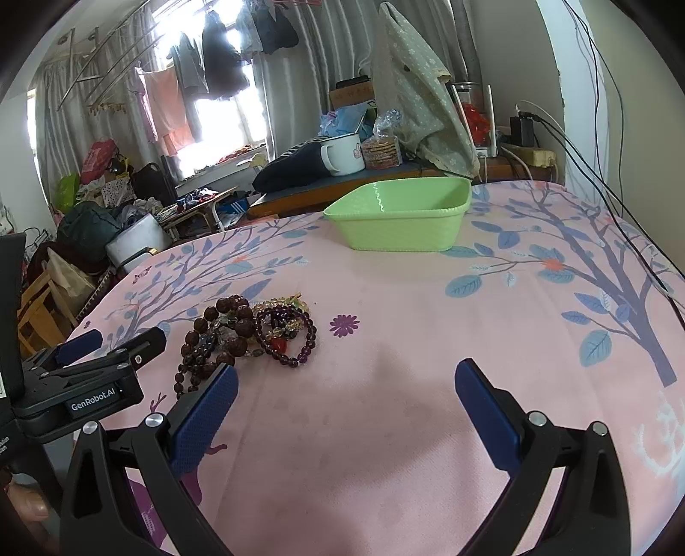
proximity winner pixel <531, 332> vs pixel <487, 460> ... pixel <487, 460>
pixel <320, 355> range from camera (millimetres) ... 197
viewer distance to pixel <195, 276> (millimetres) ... 393
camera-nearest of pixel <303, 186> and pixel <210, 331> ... pixel <210, 331>
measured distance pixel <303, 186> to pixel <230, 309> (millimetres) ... 386
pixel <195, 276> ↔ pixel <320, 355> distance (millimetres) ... 314
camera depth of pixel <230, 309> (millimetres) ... 249
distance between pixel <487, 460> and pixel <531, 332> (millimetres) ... 103
